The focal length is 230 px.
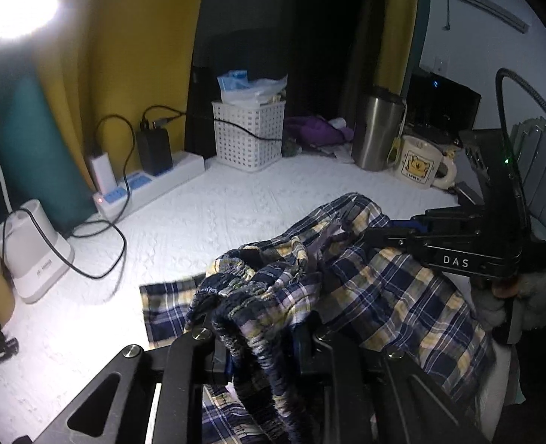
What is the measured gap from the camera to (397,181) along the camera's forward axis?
1.339 feet

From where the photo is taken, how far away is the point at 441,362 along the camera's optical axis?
11.6cm

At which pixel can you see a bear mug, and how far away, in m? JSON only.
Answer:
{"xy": [420, 164], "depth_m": 0.371}

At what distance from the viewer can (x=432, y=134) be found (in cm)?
101.9

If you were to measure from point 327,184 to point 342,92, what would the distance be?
0.503m

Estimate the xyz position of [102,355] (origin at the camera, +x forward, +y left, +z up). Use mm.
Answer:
(129, 144, -112)

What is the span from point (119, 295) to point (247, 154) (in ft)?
0.923

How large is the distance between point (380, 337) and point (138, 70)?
40.3cm

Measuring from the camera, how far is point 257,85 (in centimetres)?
30.5

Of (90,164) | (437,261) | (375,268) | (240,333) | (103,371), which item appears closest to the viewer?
(103,371)

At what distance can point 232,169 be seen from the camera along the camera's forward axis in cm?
39.1

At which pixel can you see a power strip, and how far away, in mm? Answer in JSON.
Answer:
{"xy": [149, 187], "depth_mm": 297}

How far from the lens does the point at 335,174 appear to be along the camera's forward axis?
0.400 metres

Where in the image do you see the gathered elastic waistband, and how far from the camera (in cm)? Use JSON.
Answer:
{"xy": [235, 314], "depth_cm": 7.9}

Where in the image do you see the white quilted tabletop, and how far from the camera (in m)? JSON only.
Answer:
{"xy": [228, 217], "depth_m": 0.289}

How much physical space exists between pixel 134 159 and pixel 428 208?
1.651ft

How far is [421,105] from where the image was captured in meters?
1.197

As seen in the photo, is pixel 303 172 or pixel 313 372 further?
pixel 303 172

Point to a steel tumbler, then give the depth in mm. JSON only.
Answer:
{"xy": [377, 131], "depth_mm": 371}

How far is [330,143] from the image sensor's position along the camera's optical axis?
46.7 cm

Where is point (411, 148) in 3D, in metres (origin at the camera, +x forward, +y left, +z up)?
(0.374, -0.269, 0.145)

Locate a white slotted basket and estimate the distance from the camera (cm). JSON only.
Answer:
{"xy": [238, 148], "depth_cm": 36.7}

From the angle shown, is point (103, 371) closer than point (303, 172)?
Yes
